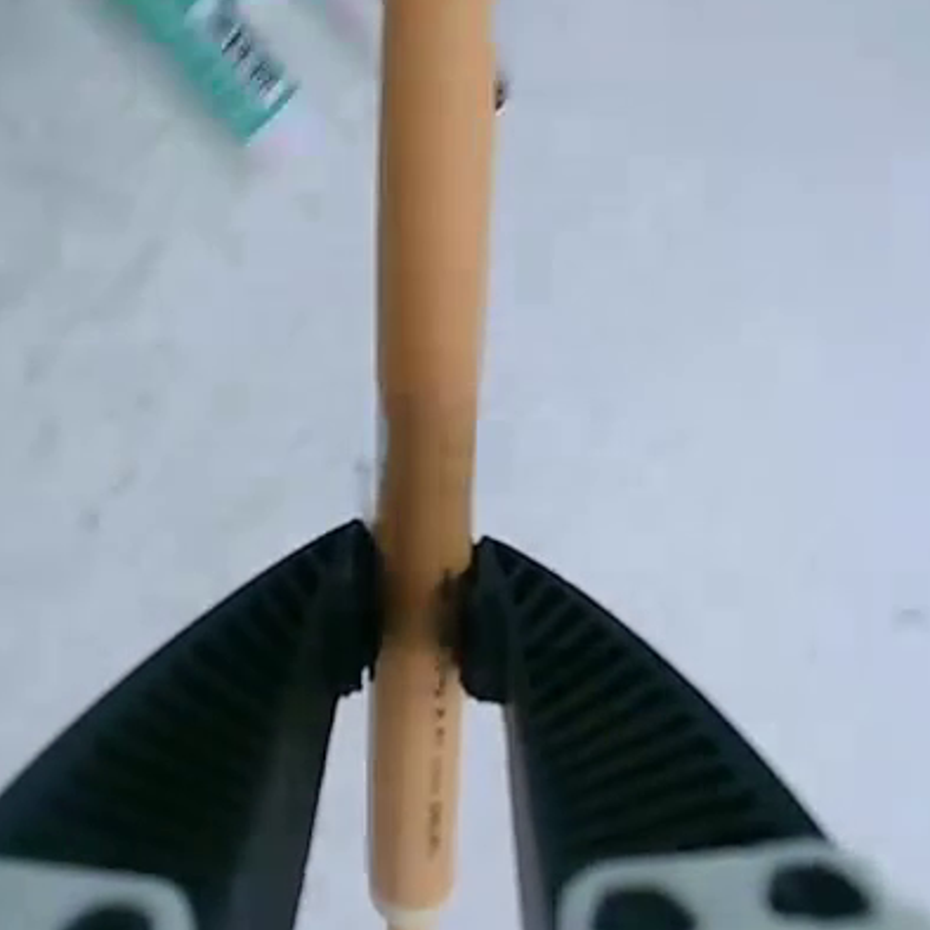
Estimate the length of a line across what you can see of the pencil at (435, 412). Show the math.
Real span ≈ 1.1 cm
Edges: (378, 411), (474, 413)
Span in pixels = √((474 - 378)² + (413 - 411)²) = 96 px
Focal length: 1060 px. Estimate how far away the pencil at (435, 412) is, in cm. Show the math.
Depth = focal length × real span / span in pixels = 1060 × 1.1 / 96 = 12.1 cm
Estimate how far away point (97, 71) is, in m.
0.268
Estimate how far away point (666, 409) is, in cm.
37.5
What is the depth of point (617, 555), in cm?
37.0
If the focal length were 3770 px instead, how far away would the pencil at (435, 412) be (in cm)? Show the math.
Depth = focal length × real span / span in pixels = 3770 × 1.1 / 96 = 43.2 cm
